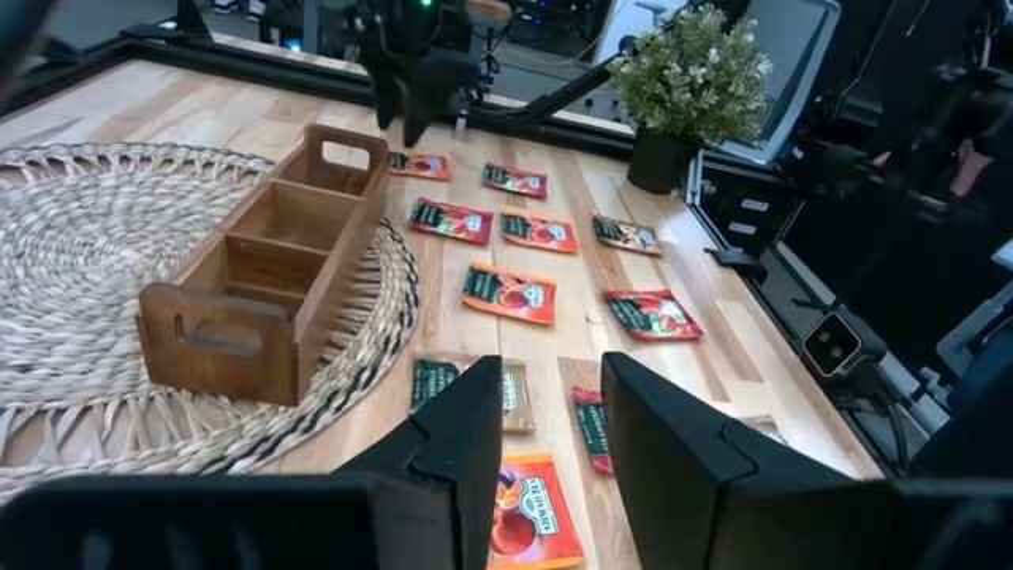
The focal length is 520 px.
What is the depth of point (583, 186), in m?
0.644
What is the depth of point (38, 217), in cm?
35.3
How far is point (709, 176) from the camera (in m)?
0.771
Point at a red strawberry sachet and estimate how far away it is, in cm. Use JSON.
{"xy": [649, 311], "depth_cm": 44.8}
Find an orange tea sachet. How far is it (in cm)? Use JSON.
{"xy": [508, 293], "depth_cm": 41.9}
